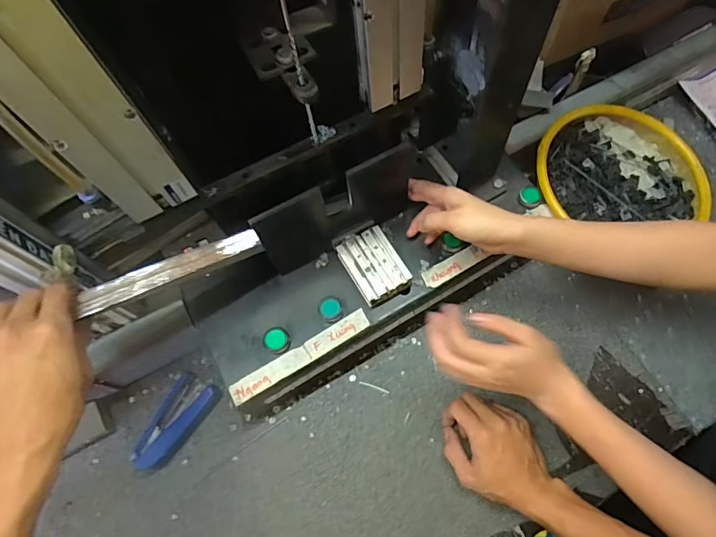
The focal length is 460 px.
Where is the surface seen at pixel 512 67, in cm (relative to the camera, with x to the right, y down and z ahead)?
(14.0, -18.1, 40.0)

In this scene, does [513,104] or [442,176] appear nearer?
[513,104]

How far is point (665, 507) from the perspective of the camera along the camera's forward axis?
0.409 meters

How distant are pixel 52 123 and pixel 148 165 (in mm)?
66

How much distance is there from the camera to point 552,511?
17.33 inches

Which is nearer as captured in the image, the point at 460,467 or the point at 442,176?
the point at 460,467

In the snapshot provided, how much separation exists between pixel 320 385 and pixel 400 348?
0.364 ft

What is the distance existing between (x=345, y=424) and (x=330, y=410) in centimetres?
2.5

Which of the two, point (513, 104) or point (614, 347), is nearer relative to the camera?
point (513, 104)

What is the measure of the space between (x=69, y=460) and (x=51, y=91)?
1.506 ft

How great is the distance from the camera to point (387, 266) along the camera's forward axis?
0.525 m

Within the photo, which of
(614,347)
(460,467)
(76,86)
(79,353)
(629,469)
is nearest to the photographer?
(76,86)

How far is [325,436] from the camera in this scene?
0.558 m

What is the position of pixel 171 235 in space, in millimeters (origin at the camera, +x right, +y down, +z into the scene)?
(-224, -40, 574)

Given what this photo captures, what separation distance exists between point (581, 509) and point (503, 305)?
0.255 m

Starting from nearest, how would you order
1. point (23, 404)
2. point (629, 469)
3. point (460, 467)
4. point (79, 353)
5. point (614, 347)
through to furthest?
1. point (23, 404)
2. point (79, 353)
3. point (629, 469)
4. point (460, 467)
5. point (614, 347)

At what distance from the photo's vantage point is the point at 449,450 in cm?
51.9

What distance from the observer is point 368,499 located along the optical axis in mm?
525

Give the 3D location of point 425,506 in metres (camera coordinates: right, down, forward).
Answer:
(0.078, 0.274, 0.520)

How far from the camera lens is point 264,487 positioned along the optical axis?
1.784ft

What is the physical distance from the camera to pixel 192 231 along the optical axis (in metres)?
0.590

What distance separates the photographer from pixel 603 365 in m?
0.560

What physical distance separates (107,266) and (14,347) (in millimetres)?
193
